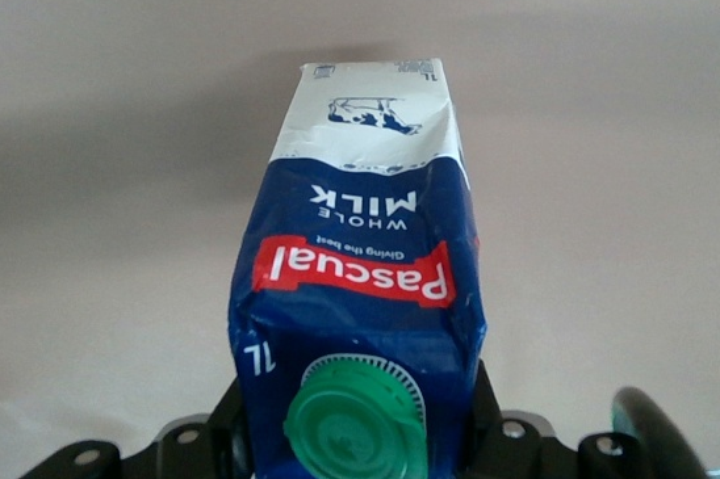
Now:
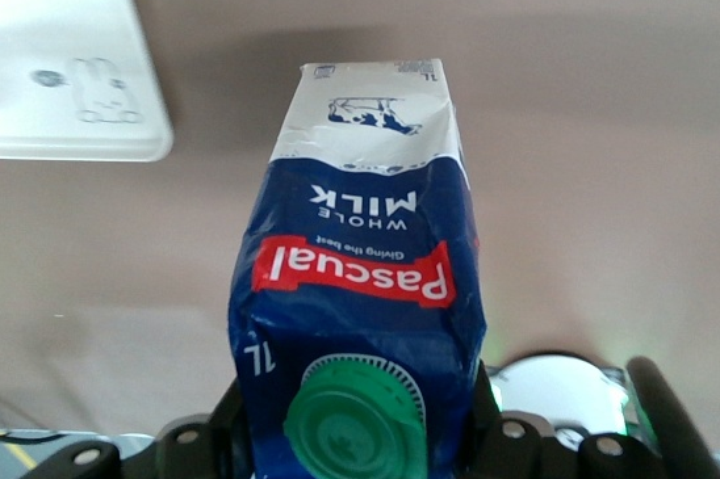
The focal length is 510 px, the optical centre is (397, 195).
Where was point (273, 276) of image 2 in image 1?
moved
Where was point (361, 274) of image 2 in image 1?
moved
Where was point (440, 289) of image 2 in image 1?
moved
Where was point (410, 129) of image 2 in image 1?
moved
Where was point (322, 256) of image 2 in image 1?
moved
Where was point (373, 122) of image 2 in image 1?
moved
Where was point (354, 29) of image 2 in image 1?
[43, 114]
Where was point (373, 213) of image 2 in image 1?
moved
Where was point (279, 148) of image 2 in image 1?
moved
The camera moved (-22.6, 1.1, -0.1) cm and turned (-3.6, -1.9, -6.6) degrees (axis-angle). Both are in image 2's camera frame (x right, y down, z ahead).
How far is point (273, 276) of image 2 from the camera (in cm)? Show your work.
Match in image 1: it moved, so can't triangulate
Estimated depth ≈ 12.9 cm
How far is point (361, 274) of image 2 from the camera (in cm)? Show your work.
Match in image 1: it moved, so can't triangulate
Estimated depth ≈ 13.3 cm
